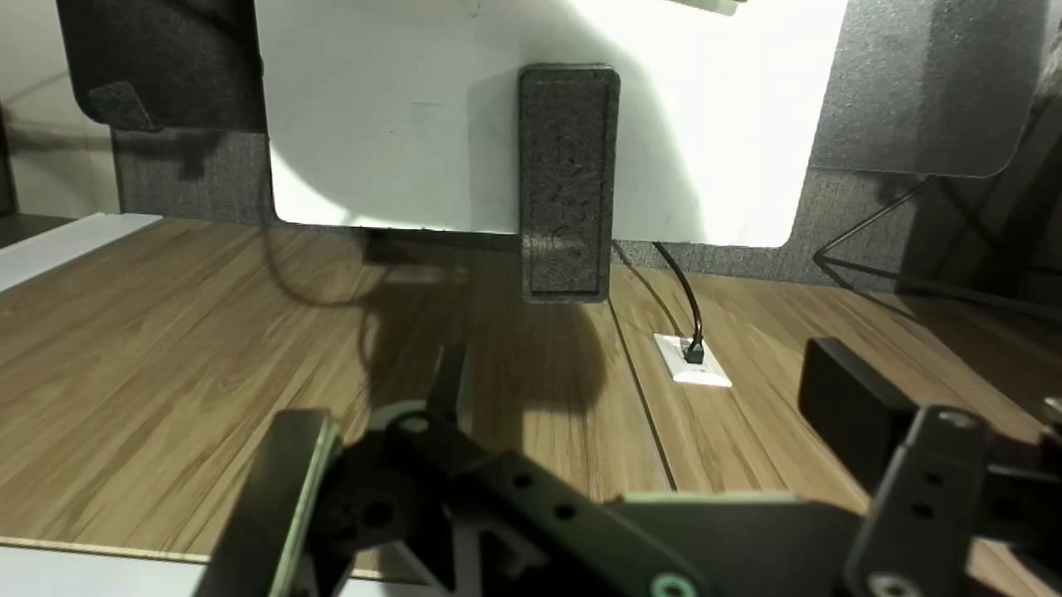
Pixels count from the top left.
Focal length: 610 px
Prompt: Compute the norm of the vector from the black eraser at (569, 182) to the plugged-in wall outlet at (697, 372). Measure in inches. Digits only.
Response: 25.4

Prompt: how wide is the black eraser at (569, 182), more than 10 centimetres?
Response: Nope

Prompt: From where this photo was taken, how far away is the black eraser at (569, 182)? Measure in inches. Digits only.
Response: 13.0

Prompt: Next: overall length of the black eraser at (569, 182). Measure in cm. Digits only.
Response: 12.8

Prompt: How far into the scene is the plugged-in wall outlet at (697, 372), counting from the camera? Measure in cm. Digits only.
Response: 90.8

